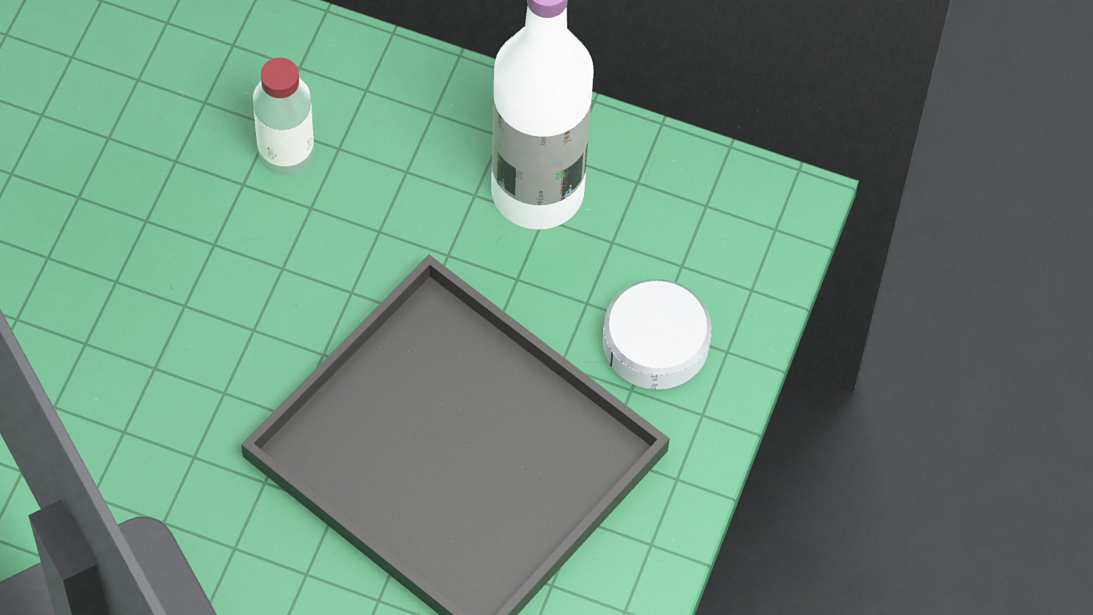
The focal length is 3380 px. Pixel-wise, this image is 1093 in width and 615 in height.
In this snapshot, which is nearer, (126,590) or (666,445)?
(126,590)

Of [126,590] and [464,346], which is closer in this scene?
[126,590]

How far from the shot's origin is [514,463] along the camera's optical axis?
2643 mm

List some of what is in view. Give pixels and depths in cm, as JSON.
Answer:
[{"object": "can", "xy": [656, 334], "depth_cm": 266.2}]

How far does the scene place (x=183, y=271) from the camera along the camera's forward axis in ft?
8.910

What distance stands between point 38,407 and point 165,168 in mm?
586

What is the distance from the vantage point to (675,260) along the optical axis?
273.2 cm

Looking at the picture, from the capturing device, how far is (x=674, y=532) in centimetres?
262.3

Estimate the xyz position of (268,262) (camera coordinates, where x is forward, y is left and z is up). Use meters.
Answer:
(2.722, 0.224, 0.036)

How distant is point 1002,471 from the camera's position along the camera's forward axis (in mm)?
3658

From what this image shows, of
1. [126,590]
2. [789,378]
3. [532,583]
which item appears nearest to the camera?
[126,590]

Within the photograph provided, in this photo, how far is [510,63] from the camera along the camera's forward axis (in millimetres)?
2567

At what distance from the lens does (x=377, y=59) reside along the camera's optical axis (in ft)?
9.224

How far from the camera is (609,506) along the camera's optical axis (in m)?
2.612

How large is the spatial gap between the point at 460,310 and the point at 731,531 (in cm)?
98.1

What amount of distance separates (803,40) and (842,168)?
208mm

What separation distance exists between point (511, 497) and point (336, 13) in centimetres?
46.7

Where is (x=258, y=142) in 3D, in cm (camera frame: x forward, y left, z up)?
(273.6, 23.3, 13.4)
